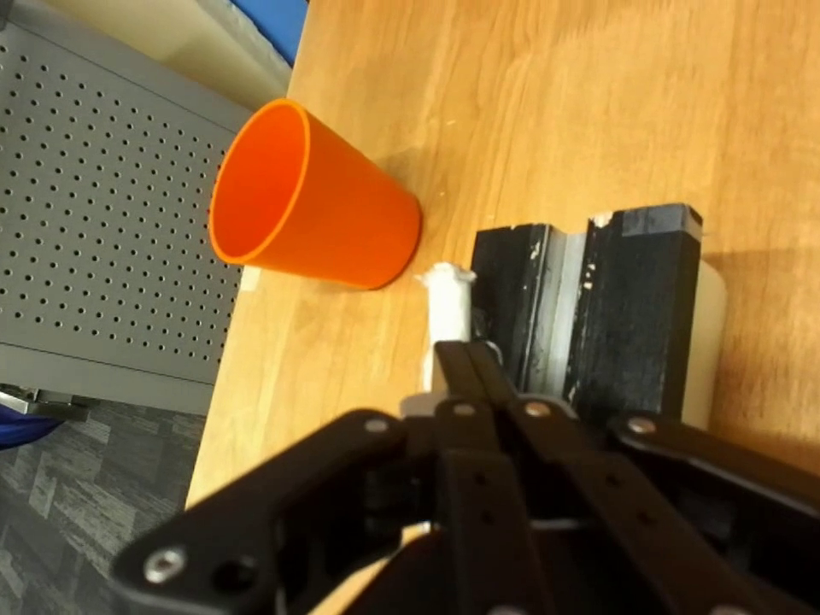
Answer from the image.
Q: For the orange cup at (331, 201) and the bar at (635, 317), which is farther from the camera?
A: The orange cup
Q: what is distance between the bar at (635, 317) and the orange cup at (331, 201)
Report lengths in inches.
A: 5.6 inches
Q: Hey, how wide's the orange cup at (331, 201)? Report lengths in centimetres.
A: 6.8 centimetres
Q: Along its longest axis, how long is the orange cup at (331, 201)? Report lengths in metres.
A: 0.104 metres
